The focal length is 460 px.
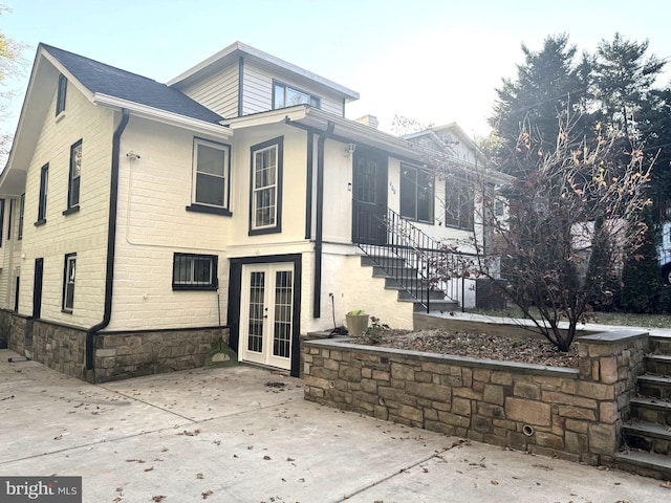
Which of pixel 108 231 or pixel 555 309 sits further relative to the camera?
pixel 108 231

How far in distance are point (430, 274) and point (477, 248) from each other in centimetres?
145

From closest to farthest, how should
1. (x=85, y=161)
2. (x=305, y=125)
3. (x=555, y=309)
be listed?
(x=555, y=309) → (x=305, y=125) → (x=85, y=161)

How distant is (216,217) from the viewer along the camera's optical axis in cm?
959

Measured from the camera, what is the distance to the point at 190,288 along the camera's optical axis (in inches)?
357

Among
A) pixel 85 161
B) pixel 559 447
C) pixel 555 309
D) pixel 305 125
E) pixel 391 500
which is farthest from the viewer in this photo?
pixel 85 161

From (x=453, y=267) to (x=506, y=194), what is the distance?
2.07m

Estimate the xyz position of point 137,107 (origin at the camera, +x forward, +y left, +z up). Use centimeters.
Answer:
(806, 343, 250)

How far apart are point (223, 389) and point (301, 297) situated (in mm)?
1979

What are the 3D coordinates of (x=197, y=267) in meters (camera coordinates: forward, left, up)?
(9.33, 2.77, -0.33)

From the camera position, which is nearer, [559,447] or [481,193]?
[559,447]

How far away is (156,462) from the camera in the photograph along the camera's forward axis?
157 inches

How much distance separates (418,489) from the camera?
344cm

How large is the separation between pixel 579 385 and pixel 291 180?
588 cm

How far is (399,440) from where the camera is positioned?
15.0ft

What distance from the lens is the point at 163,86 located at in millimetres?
12164

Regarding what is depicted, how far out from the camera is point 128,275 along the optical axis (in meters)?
8.25

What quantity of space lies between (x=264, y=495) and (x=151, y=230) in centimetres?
638

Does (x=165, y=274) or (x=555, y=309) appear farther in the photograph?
(x=165, y=274)

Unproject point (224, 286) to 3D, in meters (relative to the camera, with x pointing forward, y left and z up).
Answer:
(9.61, 2.29, -0.73)

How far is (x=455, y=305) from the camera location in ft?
26.9

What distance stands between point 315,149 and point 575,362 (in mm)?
5458

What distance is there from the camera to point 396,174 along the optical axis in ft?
32.5
